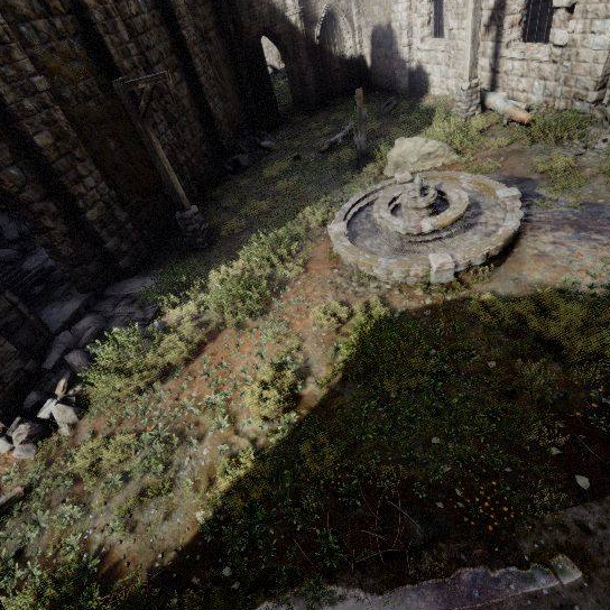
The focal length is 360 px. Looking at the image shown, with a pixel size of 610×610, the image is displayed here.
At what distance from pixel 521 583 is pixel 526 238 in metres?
6.16

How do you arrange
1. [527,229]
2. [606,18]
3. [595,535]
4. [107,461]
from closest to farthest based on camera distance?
[595,535] → [107,461] → [527,229] → [606,18]

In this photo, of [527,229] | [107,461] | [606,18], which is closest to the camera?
[107,461]

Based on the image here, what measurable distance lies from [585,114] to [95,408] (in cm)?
1526

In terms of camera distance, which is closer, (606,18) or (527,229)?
(527,229)

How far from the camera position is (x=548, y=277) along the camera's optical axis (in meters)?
6.69

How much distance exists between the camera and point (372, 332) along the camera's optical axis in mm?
6585

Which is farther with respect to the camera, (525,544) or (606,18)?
(606,18)

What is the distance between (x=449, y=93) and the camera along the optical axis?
1665cm

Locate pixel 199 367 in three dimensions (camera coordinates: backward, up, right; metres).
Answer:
(-7.32, -1.29, -2.20)

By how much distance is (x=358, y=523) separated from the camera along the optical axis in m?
4.59

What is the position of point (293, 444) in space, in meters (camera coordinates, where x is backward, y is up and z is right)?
(-5.45, -2.14, -0.19)

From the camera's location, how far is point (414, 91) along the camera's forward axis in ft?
60.6

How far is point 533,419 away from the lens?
490cm

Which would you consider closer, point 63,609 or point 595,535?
point 595,535

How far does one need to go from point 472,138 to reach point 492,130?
889 millimetres

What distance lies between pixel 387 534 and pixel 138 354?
598cm

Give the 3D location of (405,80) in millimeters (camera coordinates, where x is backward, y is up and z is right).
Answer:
(-18777, 11529, 5113)

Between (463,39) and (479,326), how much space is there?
1362cm

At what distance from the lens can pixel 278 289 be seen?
8598mm

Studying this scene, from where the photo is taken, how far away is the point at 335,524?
465 centimetres

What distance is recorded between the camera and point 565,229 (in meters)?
7.47

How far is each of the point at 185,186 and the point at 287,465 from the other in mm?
11994
